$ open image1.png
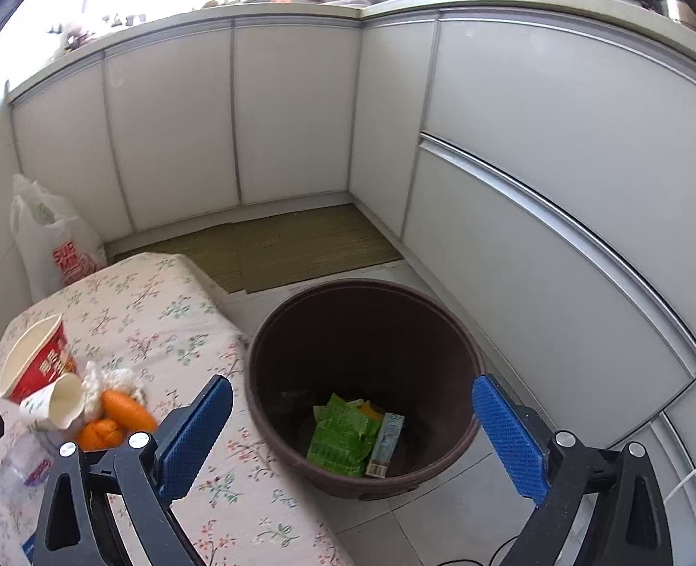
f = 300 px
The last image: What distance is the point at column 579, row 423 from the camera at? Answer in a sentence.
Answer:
Along the camera's viewing axis, the point at column 579, row 423 is 14.4 in out.
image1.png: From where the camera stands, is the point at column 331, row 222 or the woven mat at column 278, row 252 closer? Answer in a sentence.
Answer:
Comparing the point at column 331, row 222 and the woven mat at column 278, row 252, the smaller distance from the camera belongs to the woven mat at column 278, row 252.
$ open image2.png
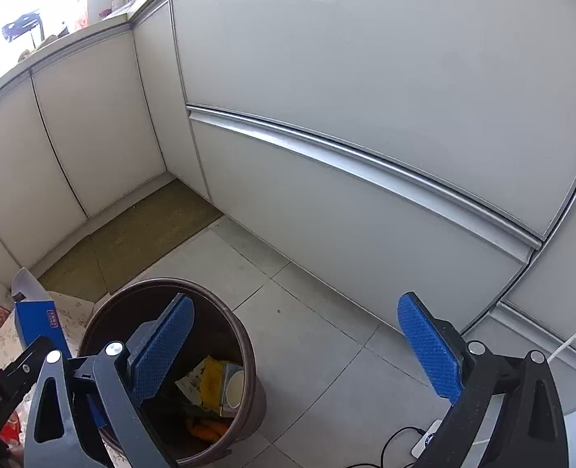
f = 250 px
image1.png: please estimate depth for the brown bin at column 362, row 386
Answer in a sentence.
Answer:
The distance from the camera to the brown bin at column 362, row 386 is 20.4 in.
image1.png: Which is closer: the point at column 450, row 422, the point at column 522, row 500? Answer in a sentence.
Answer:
When the point at column 450, row 422 and the point at column 522, row 500 are compared by distance to the camera, the closer is the point at column 450, row 422.
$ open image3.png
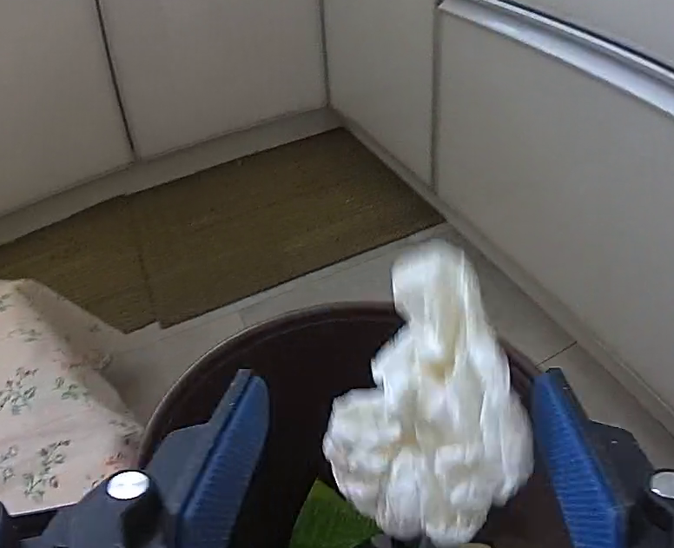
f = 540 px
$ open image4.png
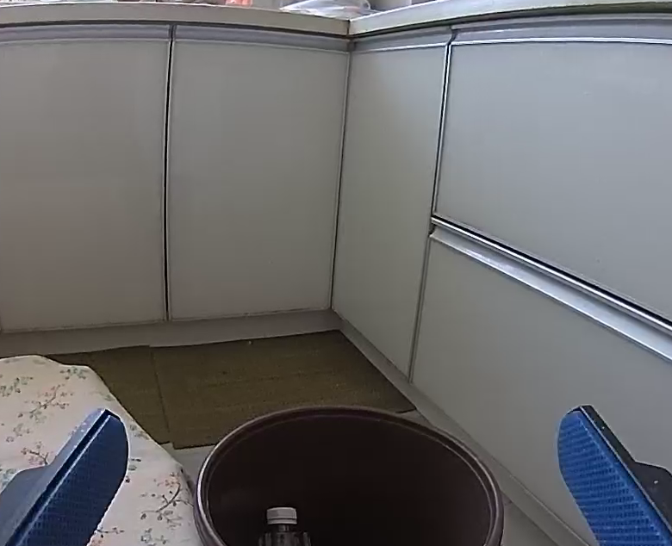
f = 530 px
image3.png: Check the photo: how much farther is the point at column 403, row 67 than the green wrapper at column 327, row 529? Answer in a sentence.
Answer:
Measured from the camera, the point at column 403, row 67 sits behind the green wrapper at column 327, row 529 by 10.7 in.
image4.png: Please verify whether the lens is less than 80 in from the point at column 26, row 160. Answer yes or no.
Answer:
Yes
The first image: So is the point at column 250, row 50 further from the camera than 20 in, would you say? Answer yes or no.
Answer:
Yes
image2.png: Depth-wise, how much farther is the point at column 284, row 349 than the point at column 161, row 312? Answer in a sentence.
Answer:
Relative to the camera, the point at column 284, row 349 is deeper than the point at column 161, row 312 by 7.1 in.
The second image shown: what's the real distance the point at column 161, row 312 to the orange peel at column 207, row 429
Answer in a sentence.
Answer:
The distance separating the point at column 161, row 312 and the orange peel at column 207, row 429 is roughly 10.8 in.
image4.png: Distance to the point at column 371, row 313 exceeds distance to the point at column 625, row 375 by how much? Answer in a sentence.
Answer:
The depth of the point at column 371, row 313 exceeds that of the point at column 625, row 375 by 23.8 in.
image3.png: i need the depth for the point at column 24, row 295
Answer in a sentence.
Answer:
Along the camera's viewing axis, the point at column 24, row 295 is 19.3 in out.
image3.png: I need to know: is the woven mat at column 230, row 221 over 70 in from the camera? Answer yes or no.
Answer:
No
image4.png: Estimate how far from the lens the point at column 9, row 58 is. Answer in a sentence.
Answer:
The point at column 9, row 58 lies at roughly 34.3 in from the camera.
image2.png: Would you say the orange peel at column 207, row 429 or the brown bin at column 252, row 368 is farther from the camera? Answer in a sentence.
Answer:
Between the orange peel at column 207, row 429 and the brown bin at column 252, row 368, the one lying at greater depth is the orange peel.
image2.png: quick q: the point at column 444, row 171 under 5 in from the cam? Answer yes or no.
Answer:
No
